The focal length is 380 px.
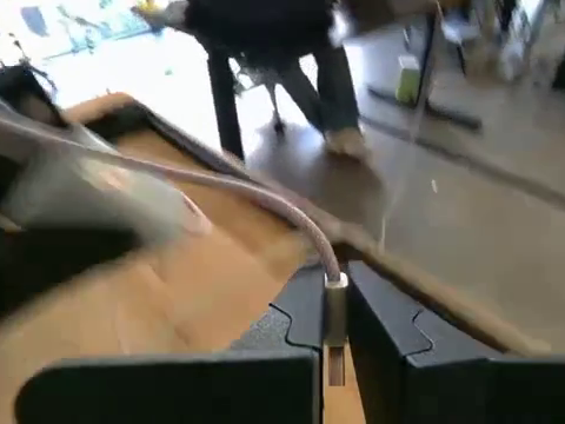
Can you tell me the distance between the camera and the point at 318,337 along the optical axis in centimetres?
6.4

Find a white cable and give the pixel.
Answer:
(225, 181)

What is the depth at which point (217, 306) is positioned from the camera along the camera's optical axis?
1.182ft

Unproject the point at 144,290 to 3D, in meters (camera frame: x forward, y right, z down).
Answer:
(0.379, -0.133, 0.076)

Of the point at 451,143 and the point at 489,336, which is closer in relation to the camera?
the point at 489,336

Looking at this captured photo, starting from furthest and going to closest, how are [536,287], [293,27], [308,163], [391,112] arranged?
[391,112]
[308,163]
[536,287]
[293,27]

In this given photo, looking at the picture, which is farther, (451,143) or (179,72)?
(179,72)

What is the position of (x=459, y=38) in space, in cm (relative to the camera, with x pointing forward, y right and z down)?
(251.8, 120.2, -117.8)

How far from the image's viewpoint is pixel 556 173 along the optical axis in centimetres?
176.1

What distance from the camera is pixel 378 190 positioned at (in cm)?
173.6

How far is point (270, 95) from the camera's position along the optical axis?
2342mm

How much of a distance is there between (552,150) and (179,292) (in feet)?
7.146

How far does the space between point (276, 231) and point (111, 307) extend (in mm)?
178

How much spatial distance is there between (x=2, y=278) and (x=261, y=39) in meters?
0.958

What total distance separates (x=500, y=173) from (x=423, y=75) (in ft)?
2.368

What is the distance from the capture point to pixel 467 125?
2.097 meters

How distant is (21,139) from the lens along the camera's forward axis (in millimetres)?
159

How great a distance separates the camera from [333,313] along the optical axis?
89 mm
